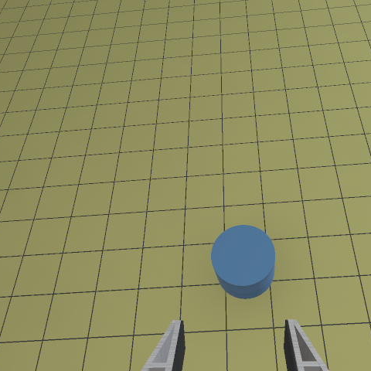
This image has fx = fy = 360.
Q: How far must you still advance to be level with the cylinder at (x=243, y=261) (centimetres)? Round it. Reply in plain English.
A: In the pointing direction, the distance still to close between the jaws and the cylinder at (x=243, y=261) is 6 cm.
